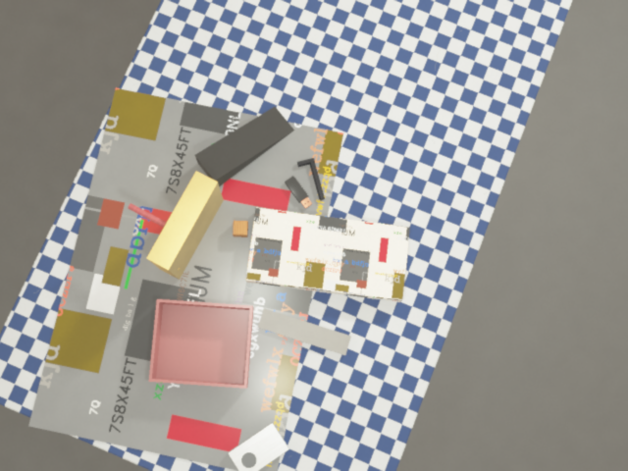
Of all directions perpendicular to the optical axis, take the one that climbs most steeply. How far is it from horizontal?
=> approx. 10 degrees
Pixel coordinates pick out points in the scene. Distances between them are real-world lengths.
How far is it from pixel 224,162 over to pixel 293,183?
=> approx. 4.2 inches
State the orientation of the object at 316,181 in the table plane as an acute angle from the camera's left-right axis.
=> approx. 75 degrees
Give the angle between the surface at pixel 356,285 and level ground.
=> approx. 0 degrees
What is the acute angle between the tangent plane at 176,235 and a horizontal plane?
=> approx. 0 degrees
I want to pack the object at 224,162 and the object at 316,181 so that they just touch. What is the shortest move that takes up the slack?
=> approx. 1.6 inches
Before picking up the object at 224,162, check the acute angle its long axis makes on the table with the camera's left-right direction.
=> approx. 39 degrees
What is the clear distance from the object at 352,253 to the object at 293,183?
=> approx. 0.5 inches
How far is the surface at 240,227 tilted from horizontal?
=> approx. 0 degrees
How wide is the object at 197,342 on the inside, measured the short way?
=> approx. 4.1 inches
